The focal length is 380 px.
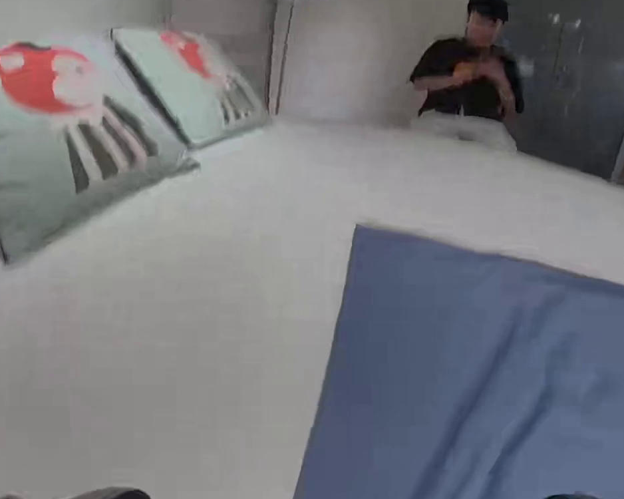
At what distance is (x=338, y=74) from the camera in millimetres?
2642

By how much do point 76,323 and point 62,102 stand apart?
1.242ft

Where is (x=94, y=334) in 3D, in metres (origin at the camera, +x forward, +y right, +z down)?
(0.294, -0.192, 0.067)

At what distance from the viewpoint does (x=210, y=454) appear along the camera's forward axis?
20.5cm

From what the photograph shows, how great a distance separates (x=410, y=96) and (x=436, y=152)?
1823mm

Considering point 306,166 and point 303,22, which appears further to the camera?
point 303,22

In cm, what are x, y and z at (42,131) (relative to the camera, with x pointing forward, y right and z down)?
(44.2, -37.9, -18.3)

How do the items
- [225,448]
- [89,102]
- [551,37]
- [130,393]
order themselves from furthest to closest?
[551,37]
[89,102]
[130,393]
[225,448]

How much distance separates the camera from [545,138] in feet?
8.338

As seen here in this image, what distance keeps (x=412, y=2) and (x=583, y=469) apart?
9.559ft

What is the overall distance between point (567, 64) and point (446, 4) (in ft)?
3.294

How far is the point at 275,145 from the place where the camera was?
921 millimetres

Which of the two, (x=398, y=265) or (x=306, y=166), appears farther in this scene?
(x=306, y=166)

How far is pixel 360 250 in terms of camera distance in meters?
0.446

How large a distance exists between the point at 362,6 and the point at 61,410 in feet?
9.600

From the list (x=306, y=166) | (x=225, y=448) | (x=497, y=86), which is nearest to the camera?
(x=225, y=448)

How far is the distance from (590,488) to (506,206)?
574 millimetres

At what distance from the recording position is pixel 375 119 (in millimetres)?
2717

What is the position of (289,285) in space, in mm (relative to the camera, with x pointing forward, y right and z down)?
(372, -23, 35)

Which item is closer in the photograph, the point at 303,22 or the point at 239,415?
the point at 239,415

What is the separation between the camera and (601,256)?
512 mm

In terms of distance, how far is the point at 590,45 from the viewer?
6.945 ft

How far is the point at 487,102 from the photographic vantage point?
158.9 cm
